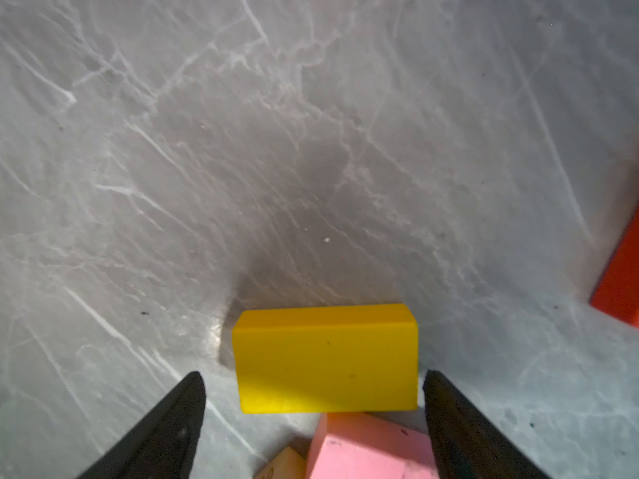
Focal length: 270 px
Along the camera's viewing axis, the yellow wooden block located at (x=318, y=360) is 90 millimetres out.
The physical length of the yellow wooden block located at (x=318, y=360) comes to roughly 60 millimetres.
